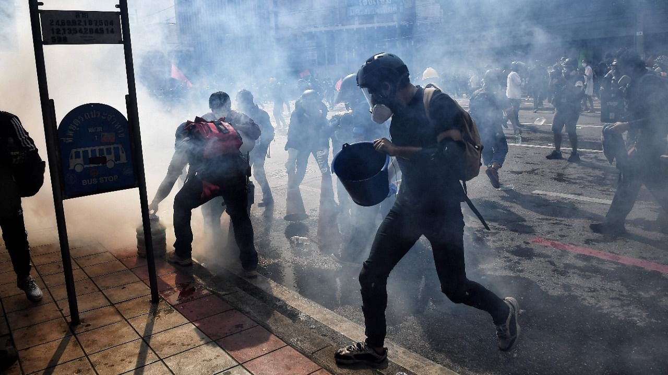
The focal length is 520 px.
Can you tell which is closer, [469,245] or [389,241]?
[389,241]

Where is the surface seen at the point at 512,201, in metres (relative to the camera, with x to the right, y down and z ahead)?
(2.38, 0.18, 6.93)

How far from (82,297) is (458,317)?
282 centimetres

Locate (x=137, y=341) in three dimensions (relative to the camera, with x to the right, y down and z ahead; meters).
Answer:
(-1.23, 0.97, 3.26)

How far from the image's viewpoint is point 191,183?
4.63 metres

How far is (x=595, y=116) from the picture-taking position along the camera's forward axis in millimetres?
15680

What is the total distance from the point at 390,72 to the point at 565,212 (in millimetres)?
4275

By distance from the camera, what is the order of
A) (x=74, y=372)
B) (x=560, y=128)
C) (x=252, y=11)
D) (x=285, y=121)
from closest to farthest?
(x=74, y=372)
(x=560, y=128)
(x=252, y=11)
(x=285, y=121)

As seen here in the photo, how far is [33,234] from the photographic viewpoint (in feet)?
18.2

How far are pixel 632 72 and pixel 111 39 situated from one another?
5265 millimetres

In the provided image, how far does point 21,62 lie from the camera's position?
8.16 meters

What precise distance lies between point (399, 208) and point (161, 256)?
2.87 metres

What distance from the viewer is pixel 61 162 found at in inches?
132

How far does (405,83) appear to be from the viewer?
290 centimetres

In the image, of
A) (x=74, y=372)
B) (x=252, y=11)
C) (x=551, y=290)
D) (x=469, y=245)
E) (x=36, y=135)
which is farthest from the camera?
(x=252, y=11)

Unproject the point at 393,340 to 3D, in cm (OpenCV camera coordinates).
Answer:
(39, 102, 346)

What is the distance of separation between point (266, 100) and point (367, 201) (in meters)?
23.1

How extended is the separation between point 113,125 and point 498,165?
5.26 m

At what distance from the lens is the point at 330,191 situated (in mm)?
6457

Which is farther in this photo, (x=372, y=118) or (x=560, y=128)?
(x=560, y=128)

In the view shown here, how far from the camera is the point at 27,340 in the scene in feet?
10.8

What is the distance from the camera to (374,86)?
9.50 ft

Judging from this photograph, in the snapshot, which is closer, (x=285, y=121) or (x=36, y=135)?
(x=36, y=135)
